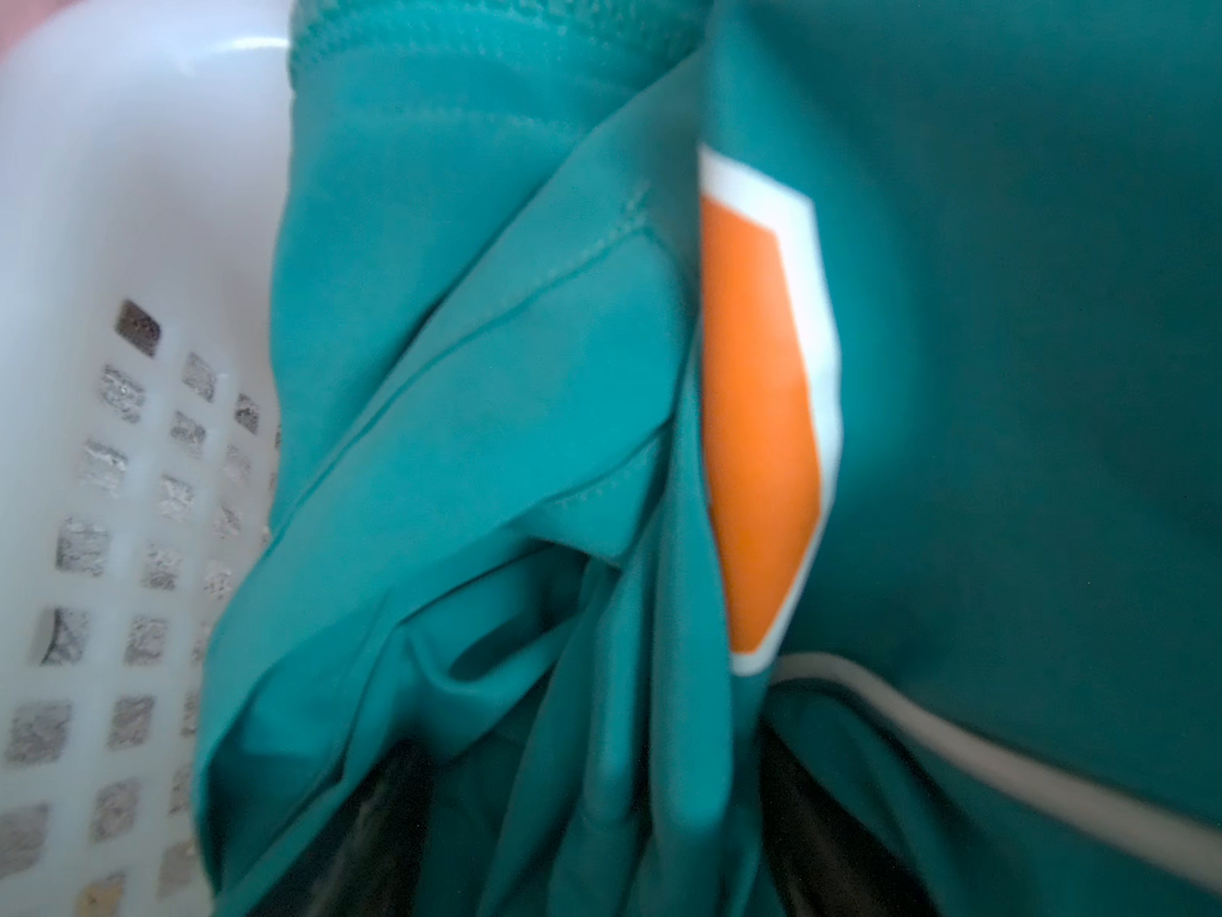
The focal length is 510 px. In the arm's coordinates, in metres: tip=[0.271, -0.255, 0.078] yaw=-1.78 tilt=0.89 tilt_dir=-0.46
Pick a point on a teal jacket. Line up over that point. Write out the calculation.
Teal jacket: at (804, 332)
Spot straight below the gripper: (591, 760)
Offset right in the image ~ 0.012 m
Offset up in the image ~ 0.051 m
Image right, in the arm's axes = (cos(yaw), sin(yaw)) = (cos(-1.78), sin(-1.78)) = (-0.208, -0.978)
Image up, in the arm's axes = (-sin(yaw), cos(yaw)) = (0.978, -0.208)
Move = offset right * image right + offset up * image up = 0.012 * (-0.208, -0.978) + 0.051 * (0.978, -0.208) = (0.047, -0.022) m
Goal = tip + move = (0.271, -0.255) + (0.047, -0.022) = (0.318, -0.277) m
Length of the move = sqrt(0.047**2 + (-0.022)**2) = 0.052 m
Lined up before the move (within 0.02 m)? 0.052 >= 0.02, so no
